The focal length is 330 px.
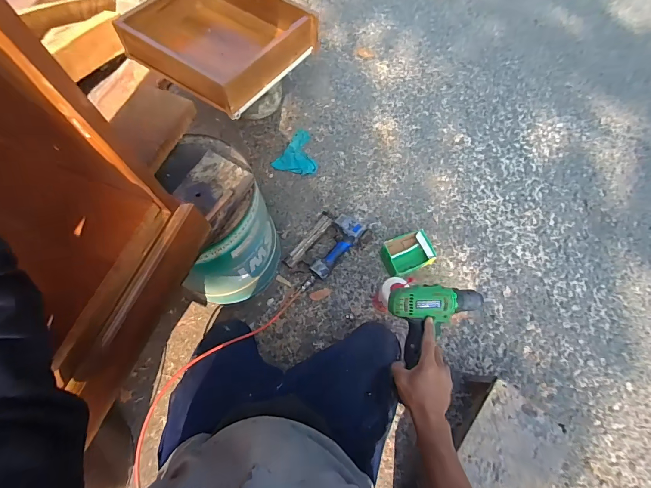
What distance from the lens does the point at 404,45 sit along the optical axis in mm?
1425

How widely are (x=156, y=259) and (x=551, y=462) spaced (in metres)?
0.832

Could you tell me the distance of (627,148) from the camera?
3.961 ft

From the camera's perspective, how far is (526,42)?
153.4 centimetres

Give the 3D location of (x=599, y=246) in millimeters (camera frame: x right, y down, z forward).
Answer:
(859, 7, 1041)

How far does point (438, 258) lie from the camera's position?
100.7 centimetres

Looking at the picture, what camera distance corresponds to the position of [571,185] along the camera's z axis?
3.676 feet

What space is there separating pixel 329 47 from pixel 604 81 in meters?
1.204

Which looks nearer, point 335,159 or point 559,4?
point 335,159

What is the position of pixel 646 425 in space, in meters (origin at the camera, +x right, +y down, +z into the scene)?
(0.817, 0.464, 0.846)

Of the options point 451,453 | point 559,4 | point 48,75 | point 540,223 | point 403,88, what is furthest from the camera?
point 559,4

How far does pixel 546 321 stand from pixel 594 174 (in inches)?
22.96

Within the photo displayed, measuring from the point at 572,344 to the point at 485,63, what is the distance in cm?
113.5

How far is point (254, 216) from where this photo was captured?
2.217 ft

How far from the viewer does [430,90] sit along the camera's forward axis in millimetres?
1290

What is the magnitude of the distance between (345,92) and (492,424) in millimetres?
1148

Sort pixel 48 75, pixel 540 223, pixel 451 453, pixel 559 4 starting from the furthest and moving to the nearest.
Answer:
pixel 559 4 → pixel 540 223 → pixel 451 453 → pixel 48 75

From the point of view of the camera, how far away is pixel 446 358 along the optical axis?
2.951 ft

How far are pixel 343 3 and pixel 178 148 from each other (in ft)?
4.252

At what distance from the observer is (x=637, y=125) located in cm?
128.2

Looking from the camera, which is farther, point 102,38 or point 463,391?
point 102,38

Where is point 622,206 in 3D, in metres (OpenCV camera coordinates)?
(0.973, -0.122, 1.086)

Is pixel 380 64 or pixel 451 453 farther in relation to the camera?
pixel 380 64
